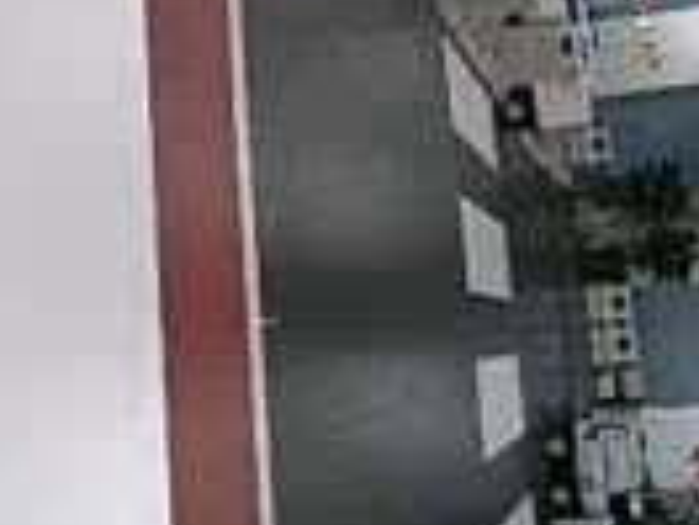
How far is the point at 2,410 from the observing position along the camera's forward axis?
323 millimetres

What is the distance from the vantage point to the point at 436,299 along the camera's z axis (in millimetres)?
5621

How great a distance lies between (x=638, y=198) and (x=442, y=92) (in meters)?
7.40

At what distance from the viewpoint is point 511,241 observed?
28.596ft

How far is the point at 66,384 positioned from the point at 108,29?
0.13 m

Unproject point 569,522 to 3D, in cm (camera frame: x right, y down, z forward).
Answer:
(162.1, 192.5, 909.8)

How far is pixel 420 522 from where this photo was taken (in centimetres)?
477.1

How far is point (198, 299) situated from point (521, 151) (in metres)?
7.57

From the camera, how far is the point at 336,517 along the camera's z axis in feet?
11.92

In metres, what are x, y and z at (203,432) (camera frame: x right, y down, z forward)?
(-0.342, 0.386, 2.690)

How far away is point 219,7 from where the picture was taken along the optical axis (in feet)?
9.84

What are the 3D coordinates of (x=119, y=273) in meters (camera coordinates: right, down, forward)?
(-0.081, 0.003, 0.401)

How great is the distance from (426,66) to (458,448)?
6.322 feet

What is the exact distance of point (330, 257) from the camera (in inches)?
151.90

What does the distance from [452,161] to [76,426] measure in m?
6.27

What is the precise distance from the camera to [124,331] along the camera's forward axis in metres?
0.40

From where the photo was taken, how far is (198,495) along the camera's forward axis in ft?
8.59
